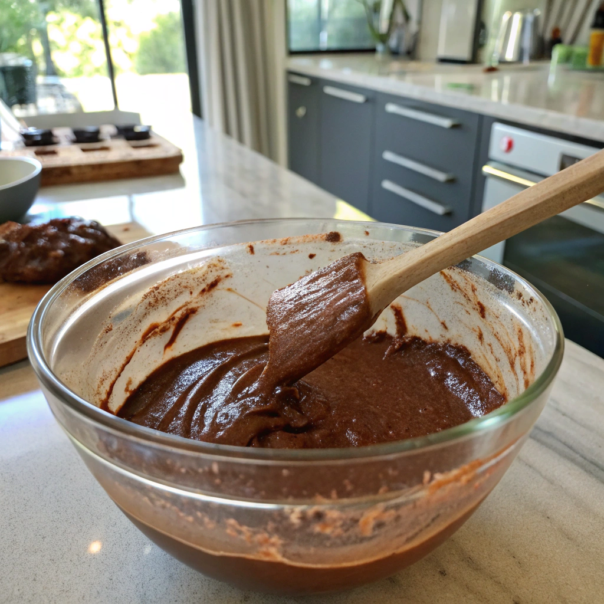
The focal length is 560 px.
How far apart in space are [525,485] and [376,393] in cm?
19

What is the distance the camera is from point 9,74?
9.72 feet

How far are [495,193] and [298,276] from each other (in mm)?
1431

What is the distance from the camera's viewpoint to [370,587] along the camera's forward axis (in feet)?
1.61

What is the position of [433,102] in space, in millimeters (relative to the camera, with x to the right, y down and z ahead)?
(541, -817, 2283)

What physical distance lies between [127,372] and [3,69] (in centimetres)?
287

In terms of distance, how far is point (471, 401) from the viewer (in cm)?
69

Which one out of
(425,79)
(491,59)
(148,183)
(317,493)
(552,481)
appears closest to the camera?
(317,493)

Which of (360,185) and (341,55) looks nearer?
(360,185)

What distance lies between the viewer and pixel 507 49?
293 centimetres

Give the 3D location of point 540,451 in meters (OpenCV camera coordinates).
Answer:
(0.28, 0.17, 0.65)

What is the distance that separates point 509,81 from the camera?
7.90 ft

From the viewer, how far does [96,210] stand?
150 centimetres

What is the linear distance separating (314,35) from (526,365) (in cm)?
372

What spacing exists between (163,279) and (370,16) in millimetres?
3440

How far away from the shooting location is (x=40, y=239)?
1046 mm

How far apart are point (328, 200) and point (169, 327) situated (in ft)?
2.41

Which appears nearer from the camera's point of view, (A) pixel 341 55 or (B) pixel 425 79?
(B) pixel 425 79

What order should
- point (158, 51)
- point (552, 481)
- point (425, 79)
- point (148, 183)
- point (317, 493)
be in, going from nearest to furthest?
point (317, 493), point (552, 481), point (148, 183), point (425, 79), point (158, 51)

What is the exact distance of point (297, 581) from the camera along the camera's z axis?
1.42ft

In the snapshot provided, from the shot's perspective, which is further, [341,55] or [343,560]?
[341,55]

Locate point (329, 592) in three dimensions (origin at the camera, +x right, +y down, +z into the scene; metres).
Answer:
(0.02, 0.24, 0.46)

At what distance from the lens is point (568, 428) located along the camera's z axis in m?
0.68
